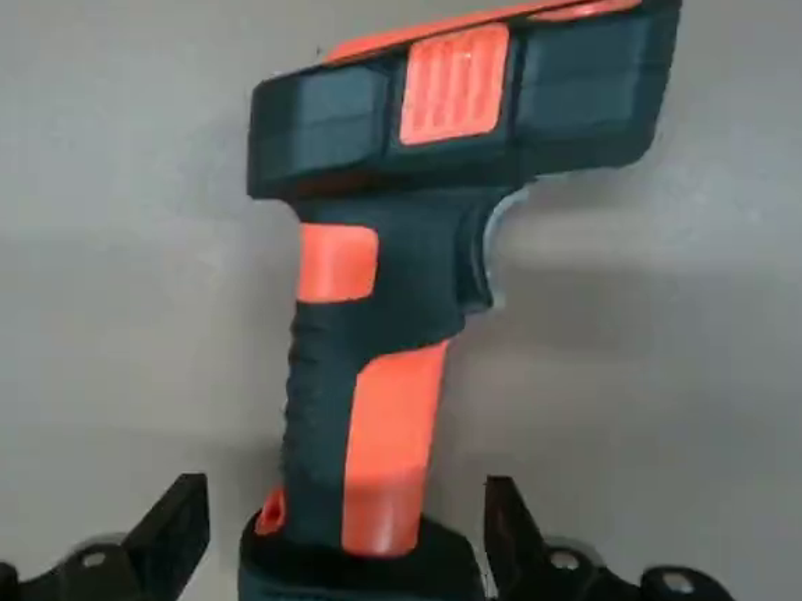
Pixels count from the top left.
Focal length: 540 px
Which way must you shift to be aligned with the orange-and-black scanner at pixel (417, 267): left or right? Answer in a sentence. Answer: In the photo, the orange-and-black scanner at pixel (417, 267) is found to the right of the gripper.
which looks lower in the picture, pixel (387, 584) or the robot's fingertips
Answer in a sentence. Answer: Pixel (387, 584) is lower in the picture.
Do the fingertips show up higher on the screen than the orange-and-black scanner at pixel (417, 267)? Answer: No.
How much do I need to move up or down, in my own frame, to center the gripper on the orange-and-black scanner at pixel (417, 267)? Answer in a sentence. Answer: According to the wrist camera, the orange-and-black scanner at pixel (417, 267) sits relative to the claw's center line at 0.065 m up.
